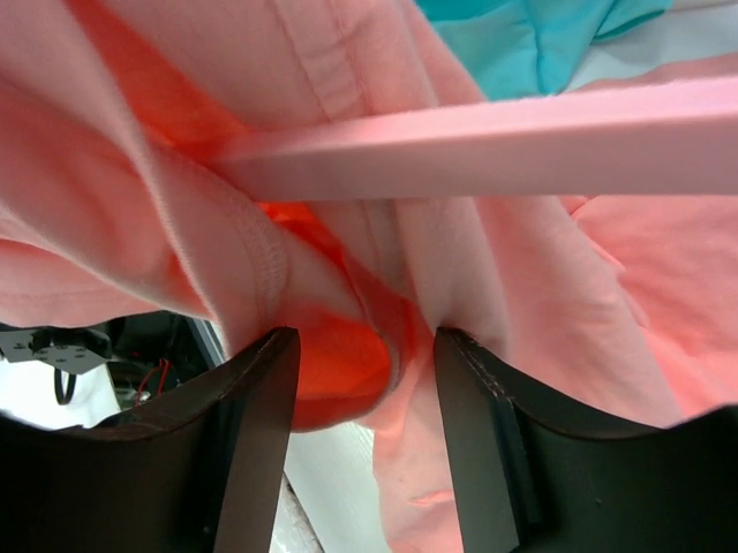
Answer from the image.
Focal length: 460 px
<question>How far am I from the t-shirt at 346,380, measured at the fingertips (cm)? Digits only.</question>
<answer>1.9</answer>
